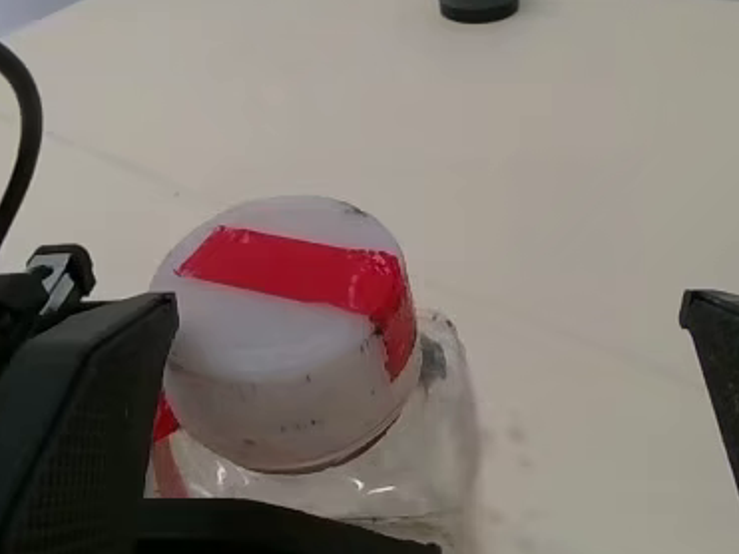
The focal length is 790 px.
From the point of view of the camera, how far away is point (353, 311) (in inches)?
4.25

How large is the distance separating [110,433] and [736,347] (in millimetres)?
70

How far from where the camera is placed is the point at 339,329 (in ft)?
0.35

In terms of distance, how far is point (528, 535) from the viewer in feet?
0.93

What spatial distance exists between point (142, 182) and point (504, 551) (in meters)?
0.31

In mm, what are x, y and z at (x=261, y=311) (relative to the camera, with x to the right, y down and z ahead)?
(-15, 5, 110)

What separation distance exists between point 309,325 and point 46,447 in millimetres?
48

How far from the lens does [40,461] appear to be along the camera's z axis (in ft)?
0.20

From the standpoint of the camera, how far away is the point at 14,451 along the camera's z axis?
0.205 feet

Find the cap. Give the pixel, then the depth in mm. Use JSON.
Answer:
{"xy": [289, 327], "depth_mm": 107}

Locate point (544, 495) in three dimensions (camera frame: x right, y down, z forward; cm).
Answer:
(6.4, 8.0, 29.4)

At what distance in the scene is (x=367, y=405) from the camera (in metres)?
0.11

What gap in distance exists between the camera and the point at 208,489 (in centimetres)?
12.0

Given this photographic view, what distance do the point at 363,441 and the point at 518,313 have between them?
0.26 m

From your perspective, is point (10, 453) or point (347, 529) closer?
point (10, 453)

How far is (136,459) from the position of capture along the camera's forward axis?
3.30 inches

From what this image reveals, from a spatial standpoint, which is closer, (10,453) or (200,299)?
(10,453)
